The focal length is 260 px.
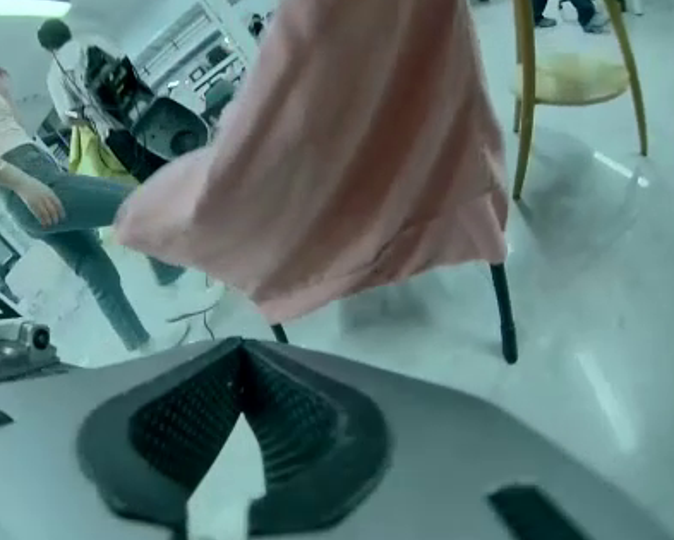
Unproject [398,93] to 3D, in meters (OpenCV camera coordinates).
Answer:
(0.056, -0.132, 0.179)

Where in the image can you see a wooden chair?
(570, 4)

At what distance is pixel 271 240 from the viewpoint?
10.62 inches

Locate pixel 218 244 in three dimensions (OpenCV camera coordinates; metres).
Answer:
(-0.125, -0.025, 0.257)

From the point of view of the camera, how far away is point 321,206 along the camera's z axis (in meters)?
0.244

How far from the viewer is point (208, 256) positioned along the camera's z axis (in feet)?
0.918

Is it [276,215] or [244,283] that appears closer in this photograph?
[276,215]

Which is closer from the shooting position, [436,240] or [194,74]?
[436,240]

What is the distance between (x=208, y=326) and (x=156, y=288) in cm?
67.6

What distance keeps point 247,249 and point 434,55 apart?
25.5cm

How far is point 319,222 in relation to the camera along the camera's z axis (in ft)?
0.876

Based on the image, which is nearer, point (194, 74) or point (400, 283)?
point (400, 283)

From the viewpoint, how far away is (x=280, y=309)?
0.469 meters

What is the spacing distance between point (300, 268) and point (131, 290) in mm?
1729

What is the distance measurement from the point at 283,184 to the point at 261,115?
0.063m

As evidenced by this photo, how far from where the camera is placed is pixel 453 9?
0.442 feet

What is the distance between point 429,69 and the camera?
17.0cm

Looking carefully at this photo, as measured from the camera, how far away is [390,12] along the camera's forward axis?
0.416ft
